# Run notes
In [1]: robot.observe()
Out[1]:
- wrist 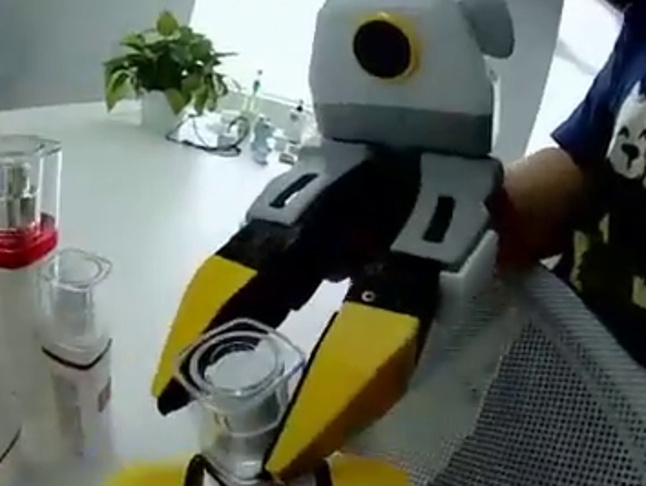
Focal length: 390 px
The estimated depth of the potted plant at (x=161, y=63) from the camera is 0.950 m.
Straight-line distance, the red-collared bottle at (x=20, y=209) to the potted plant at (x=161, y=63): 1.019 m.
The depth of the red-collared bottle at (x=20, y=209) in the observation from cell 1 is 0.125 m.
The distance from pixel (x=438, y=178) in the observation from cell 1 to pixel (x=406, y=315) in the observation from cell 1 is 0.063 m.
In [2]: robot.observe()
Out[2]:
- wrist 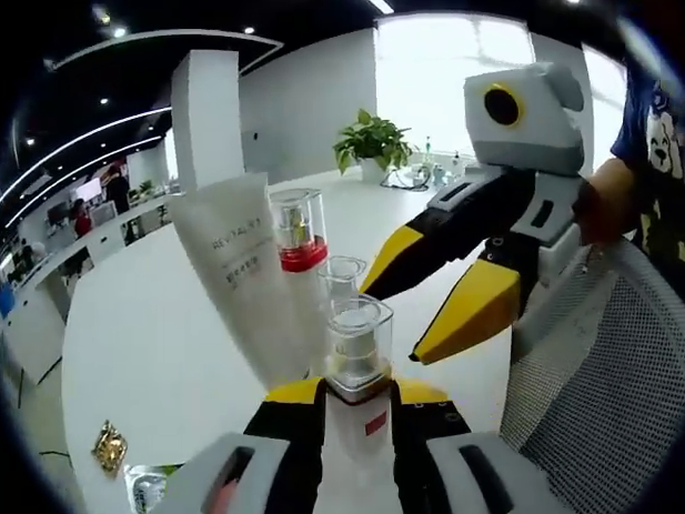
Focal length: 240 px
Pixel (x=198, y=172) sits 2.145 m from the camera.
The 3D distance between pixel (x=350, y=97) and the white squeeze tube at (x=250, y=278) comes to 2.784 m.
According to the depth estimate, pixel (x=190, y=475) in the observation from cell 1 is 0.080 m from the camera.
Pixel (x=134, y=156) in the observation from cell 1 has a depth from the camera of 0.754 m.
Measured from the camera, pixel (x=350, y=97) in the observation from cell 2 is 2.213 m away.
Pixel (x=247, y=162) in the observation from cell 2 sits 3.264 m from the camera.
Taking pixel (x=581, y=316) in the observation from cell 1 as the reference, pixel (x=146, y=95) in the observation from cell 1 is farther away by 0.811 m.
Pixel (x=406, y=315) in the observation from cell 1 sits 0.095 m from the camera.
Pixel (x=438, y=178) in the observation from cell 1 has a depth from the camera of 0.137 m.
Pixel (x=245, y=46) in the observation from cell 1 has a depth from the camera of 2.196 m.
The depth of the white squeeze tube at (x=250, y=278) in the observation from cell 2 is 0.117 m.
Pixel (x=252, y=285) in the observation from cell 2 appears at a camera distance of 0.118 m.
